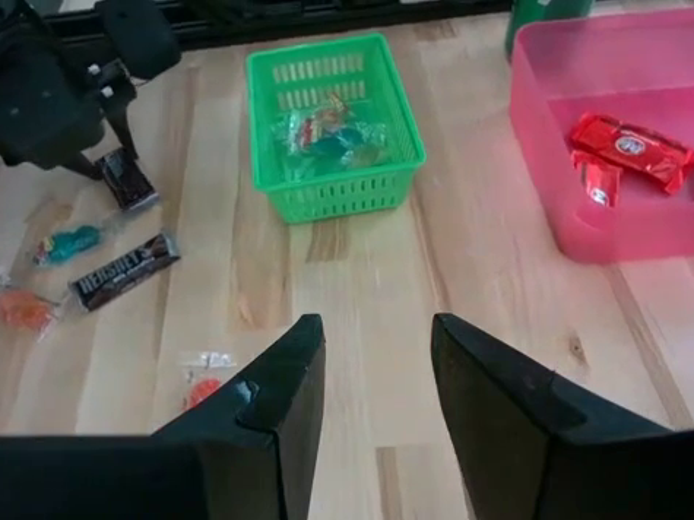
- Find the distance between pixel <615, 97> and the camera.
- 40 cm
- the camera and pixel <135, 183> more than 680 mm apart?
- no
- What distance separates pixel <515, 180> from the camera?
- 36 cm
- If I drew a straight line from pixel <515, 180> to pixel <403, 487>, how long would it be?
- 23 cm
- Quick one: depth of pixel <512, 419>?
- 7 cm
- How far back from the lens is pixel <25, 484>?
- 3 cm
